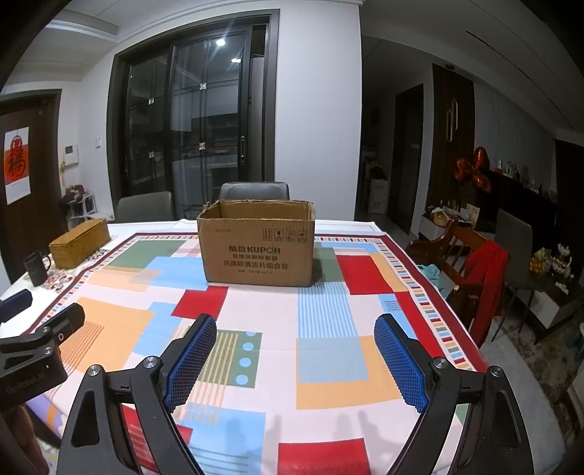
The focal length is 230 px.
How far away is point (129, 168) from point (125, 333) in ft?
6.632

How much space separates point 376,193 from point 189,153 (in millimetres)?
2973

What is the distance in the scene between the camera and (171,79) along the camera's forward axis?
4.047 ft

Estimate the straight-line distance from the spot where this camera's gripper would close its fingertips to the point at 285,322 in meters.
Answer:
0.265

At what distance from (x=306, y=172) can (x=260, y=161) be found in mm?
356

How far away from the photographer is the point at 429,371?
6.3 cm

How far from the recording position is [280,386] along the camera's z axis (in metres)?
0.262

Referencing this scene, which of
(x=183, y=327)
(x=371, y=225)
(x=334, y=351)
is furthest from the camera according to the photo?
(x=371, y=225)

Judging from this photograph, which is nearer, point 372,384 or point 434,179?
point 372,384

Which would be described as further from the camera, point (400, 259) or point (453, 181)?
point (453, 181)

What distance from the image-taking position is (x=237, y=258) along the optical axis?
0.445m

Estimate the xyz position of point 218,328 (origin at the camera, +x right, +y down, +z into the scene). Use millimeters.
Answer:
(-132, 132, 355)

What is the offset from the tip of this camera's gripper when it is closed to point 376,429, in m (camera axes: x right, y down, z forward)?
(0.097, 0.178, 0.066)

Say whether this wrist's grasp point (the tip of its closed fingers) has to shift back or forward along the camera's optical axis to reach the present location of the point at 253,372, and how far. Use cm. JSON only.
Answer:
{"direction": "forward", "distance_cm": 15.2}

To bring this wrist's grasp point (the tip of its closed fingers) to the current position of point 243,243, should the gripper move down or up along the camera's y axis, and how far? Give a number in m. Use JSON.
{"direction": "up", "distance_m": 0.051}

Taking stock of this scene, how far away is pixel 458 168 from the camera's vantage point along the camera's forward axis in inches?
78.53

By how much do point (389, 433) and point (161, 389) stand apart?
26.9cm

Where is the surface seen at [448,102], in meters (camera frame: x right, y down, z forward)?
(1.749, -1.708, 1.704)

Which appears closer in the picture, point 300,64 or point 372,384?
point 372,384

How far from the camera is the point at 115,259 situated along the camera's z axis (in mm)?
550

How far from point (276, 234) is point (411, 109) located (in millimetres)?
3315

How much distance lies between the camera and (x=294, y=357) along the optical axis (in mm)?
311

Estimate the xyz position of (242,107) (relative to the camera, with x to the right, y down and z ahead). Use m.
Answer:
(-0.391, -1.058, 1.380)

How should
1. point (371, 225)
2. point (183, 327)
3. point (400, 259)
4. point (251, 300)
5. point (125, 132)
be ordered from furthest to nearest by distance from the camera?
1. point (125, 132)
2. point (371, 225)
3. point (400, 259)
4. point (251, 300)
5. point (183, 327)

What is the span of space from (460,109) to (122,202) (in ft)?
10.755

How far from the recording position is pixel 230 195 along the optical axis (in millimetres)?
1124

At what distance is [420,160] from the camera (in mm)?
2410
